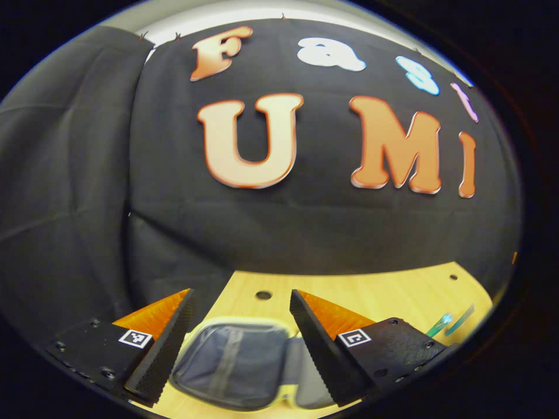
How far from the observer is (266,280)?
26.53 inches

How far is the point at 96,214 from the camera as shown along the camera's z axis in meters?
0.410

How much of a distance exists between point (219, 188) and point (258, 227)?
19.3 centimetres

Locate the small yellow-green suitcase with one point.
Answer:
[234,364]

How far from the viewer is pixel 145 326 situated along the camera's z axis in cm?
6.3

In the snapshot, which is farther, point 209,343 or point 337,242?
point 337,242

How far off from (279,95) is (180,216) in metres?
0.583

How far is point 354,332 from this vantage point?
71 mm

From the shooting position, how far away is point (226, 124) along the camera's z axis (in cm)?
51.2

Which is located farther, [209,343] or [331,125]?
[331,125]

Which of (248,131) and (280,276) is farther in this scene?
(280,276)

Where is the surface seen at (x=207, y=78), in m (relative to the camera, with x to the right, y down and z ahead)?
(-0.223, -0.541, 0.473)

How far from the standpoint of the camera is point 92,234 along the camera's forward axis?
39.1cm

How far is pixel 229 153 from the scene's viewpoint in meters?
0.535

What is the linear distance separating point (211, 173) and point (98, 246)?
0.522 m

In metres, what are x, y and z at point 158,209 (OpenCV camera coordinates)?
(-0.444, -0.003, 0.586)

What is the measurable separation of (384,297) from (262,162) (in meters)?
0.698

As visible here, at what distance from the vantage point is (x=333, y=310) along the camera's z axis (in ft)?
0.352
